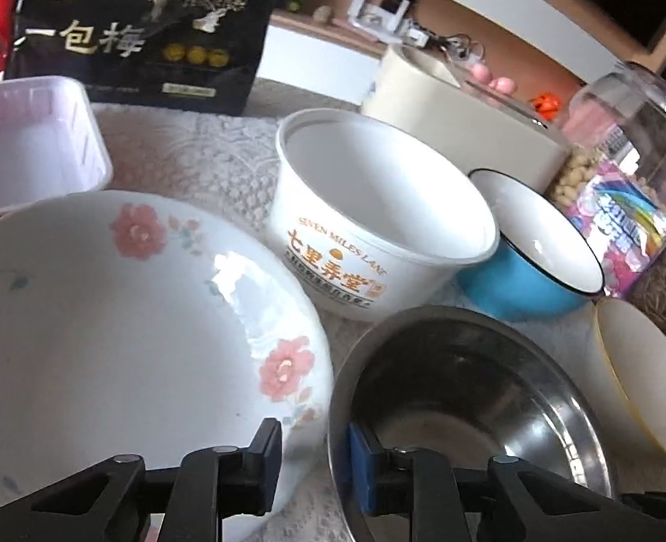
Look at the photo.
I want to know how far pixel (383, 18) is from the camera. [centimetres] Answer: 167.4
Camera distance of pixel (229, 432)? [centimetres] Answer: 18.4
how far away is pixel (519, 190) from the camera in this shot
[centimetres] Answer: 37.0
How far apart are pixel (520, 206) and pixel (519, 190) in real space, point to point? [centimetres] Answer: 1.4
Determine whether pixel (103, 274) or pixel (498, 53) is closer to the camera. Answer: pixel (103, 274)
